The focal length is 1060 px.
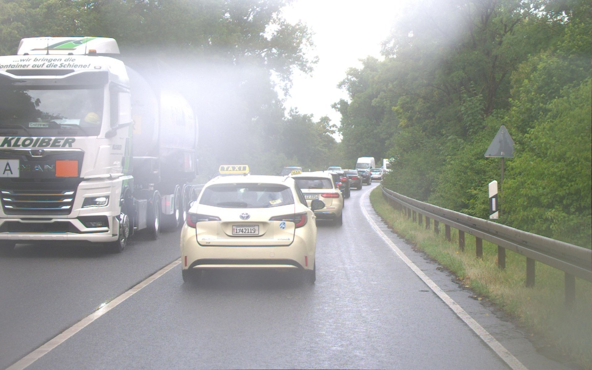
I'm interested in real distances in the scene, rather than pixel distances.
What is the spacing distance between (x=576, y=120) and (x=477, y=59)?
2269 centimetres

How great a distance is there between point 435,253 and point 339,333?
9004 millimetres

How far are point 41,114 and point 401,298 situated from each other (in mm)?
9911

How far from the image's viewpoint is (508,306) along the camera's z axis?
1124 centimetres

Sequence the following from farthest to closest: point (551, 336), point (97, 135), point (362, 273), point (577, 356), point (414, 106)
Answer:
1. point (414, 106)
2. point (97, 135)
3. point (362, 273)
4. point (551, 336)
5. point (577, 356)

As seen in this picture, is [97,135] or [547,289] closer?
[547,289]

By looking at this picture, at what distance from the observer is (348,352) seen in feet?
28.7

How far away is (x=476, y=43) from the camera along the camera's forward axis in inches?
1841

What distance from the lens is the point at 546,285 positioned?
43.4 ft

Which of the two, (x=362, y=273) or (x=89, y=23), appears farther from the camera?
(x=89, y=23)

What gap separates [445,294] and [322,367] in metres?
5.13

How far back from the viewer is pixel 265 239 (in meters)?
12.8

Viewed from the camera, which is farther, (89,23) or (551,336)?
(89,23)

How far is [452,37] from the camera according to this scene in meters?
46.9

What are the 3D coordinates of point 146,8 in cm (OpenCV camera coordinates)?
(-812, -944, 5811)

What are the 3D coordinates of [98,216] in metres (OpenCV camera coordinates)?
(-3.47, 0.62, 18.75)

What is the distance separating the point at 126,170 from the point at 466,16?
93.6 ft

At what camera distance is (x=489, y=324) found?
10.5 meters

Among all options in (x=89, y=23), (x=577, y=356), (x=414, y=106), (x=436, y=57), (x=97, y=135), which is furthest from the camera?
(x=414, y=106)

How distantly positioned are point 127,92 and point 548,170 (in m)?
7.62

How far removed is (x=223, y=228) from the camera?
12815mm

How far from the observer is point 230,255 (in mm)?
12773

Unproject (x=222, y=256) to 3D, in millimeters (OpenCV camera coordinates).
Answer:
(-862, 903, 12770)
